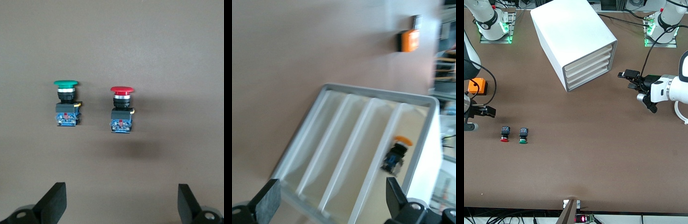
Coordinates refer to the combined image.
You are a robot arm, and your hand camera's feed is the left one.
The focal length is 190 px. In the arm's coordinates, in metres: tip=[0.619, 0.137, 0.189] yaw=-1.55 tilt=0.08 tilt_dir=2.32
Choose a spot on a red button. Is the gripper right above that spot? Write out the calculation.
Red button: pixel (122, 109)
Going straight down, the gripper lands at: (135, 133)
Gap right in the picture ~ -0.021 m
Gap up in the picture ~ 0.048 m
Picture right, in the arm's axes = (cos(yaw), sin(yaw)) = (cos(-1.55), sin(-1.55)) = (0.021, -1.000)
Picture up, in the arm's axes = (-sin(yaw), cos(yaw)) = (1.000, 0.021)
Move = gap right * picture right + gap up * picture up = -0.021 * (0.021, -1.000) + 0.048 * (1.000, 0.021) = (0.048, 0.022) m
Target = tip + move = (0.619, 0.137) + (0.048, 0.022) = (0.667, 0.159) m
Length of the move = sqrt(0.048**2 + 0.022**2) = 0.053 m
Lined up (within 0.02 m)? 0.053 >= 0.02, so no
